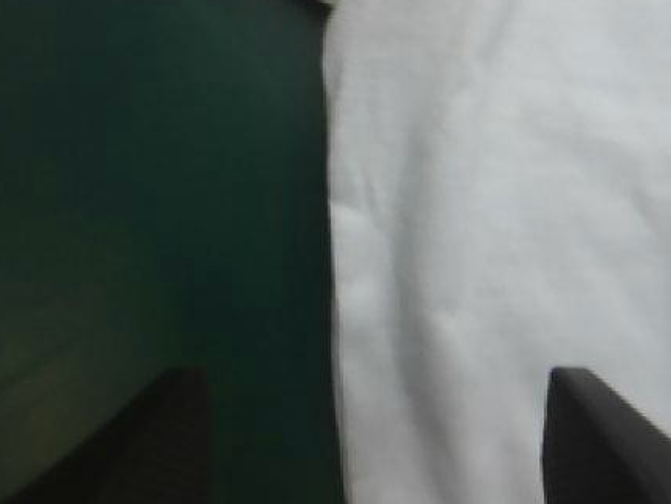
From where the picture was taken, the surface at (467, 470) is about 5.9 inches away.
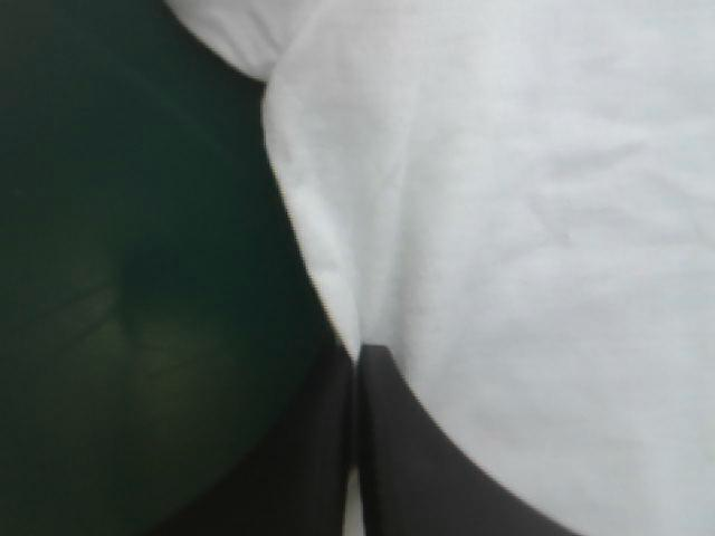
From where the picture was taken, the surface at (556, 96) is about 5.1 inches away.
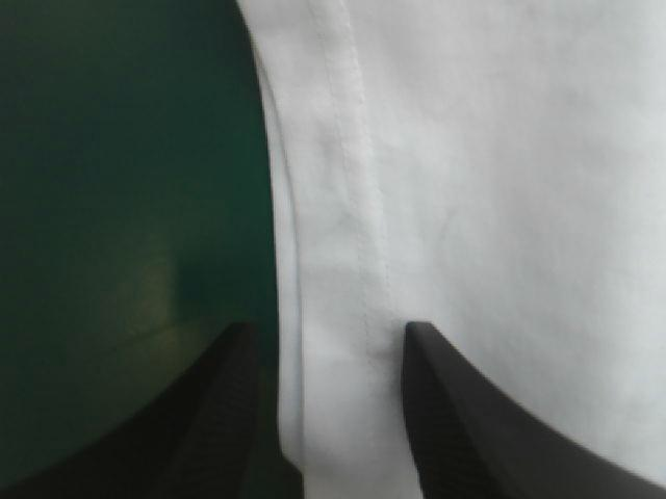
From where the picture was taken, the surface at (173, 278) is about 5.3 inches away.
